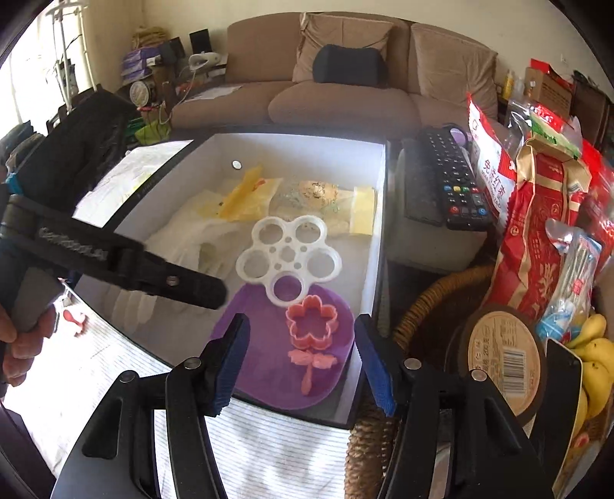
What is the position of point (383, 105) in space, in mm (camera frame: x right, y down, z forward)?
(338, -612, 789)

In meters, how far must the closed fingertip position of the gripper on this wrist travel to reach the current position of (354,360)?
0.093

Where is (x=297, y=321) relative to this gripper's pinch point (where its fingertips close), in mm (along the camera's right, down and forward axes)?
(-5, 28, 94)

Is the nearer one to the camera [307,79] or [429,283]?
[429,283]

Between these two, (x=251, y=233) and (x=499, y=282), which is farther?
(x=251, y=233)

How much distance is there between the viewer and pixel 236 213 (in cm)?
28.4

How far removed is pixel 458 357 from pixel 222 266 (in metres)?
0.241

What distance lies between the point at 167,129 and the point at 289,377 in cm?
153.9

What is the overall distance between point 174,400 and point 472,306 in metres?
0.250

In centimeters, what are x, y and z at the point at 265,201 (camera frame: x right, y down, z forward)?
(-4.5, -6.7, 28.9)

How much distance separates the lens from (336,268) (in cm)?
24.9

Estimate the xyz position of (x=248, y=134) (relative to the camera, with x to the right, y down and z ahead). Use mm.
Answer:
(-84, -190, 332)

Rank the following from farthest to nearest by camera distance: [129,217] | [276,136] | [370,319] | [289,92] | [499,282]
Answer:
1. [289,92]
2. [276,136]
3. [129,217]
4. [499,282]
5. [370,319]

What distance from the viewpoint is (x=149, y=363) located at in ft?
0.702

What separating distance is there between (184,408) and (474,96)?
0.413 metres

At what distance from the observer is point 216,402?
63 mm

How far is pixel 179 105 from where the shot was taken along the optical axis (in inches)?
38.00

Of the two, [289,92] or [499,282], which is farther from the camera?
[289,92]

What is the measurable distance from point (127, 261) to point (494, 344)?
205mm

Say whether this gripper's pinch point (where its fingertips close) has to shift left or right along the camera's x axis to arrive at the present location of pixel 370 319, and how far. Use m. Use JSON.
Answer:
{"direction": "right", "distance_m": 0.032}

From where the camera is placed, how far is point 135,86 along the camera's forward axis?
1.116 metres

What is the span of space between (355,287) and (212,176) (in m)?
0.296

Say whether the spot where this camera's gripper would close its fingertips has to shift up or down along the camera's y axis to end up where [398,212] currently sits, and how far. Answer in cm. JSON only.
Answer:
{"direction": "up", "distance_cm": 7.5}

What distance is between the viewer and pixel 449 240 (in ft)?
0.681

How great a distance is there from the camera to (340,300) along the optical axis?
23.0 centimetres

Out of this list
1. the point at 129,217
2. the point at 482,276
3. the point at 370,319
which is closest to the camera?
the point at 370,319

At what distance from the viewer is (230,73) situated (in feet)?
3.973
